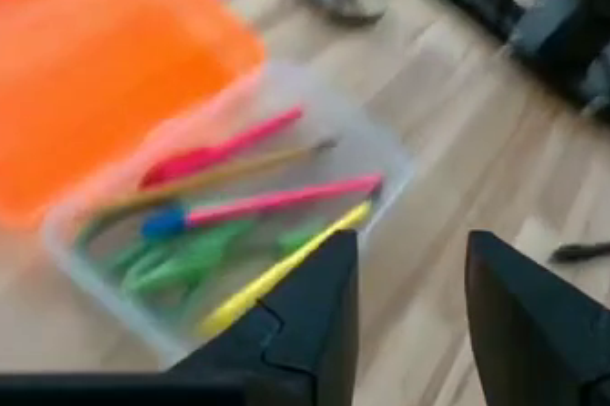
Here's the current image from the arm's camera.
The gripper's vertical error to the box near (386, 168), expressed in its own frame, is 0.099 m down.
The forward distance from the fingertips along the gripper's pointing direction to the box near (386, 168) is 0.310 m.
